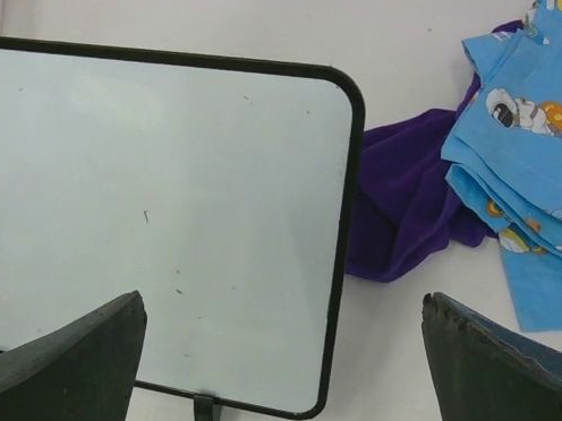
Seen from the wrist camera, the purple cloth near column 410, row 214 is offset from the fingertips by 9.2 cm right.
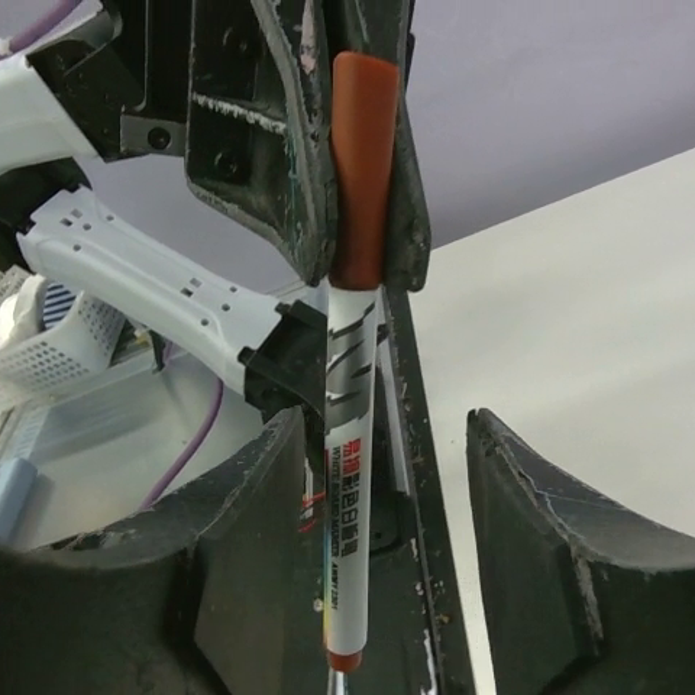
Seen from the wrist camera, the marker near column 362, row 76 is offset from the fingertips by 0.4 cm left.
